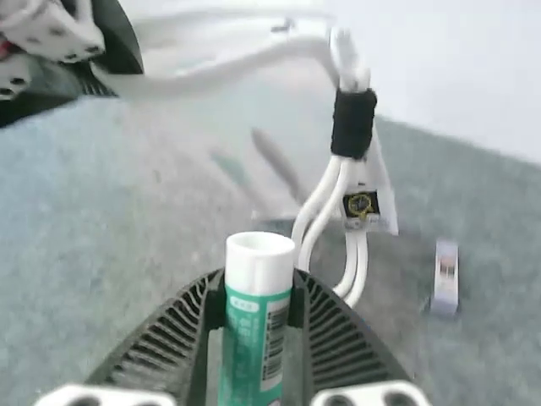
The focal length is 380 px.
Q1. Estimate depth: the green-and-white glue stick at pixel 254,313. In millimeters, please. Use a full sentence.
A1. Seen from the camera, the green-and-white glue stick at pixel 254,313 lies at a depth of 112 mm.

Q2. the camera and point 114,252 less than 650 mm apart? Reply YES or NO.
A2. YES

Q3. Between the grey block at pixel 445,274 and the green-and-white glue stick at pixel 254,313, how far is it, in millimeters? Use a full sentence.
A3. In the real scene, the green-and-white glue stick at pixel 254,313 and the grey block at pixel 445,274 are separated by 200 mm, point to point.

